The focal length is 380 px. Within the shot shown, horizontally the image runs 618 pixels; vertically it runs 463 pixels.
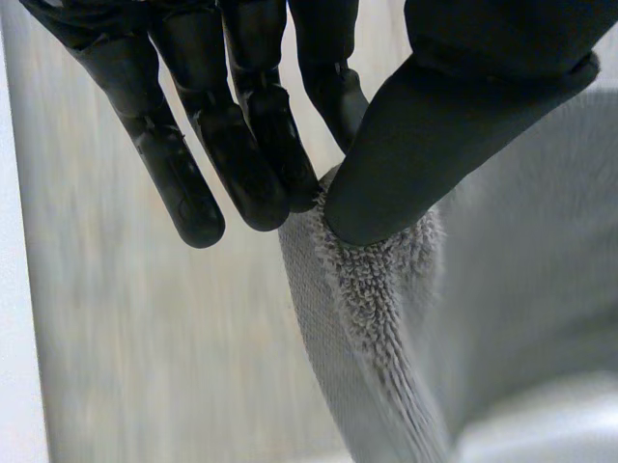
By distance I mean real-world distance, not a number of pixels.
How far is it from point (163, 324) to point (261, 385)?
16.2 centimetres

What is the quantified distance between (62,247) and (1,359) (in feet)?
0.501

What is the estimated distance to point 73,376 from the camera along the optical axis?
1.666ft

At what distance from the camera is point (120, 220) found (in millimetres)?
526

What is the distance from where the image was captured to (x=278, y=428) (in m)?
0.537

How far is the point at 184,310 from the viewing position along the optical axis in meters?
0.530

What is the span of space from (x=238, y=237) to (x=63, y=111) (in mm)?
298

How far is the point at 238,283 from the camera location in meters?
0.541

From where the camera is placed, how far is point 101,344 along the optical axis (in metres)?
0.515

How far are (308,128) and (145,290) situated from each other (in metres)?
0.335

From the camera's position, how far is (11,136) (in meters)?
0.494

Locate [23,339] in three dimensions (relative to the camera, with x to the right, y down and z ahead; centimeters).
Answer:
(-35.5, 13.0, 46.6)

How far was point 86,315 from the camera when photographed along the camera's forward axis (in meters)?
0.514

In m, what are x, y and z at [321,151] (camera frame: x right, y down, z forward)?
(0.017, -0.127, 0.581)

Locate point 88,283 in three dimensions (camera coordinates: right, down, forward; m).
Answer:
(-0.304, 0.067, 0.517)

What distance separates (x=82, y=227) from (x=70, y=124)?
5.66 inches

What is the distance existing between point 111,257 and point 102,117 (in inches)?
7.79

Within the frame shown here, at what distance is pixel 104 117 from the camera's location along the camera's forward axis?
0.531 m
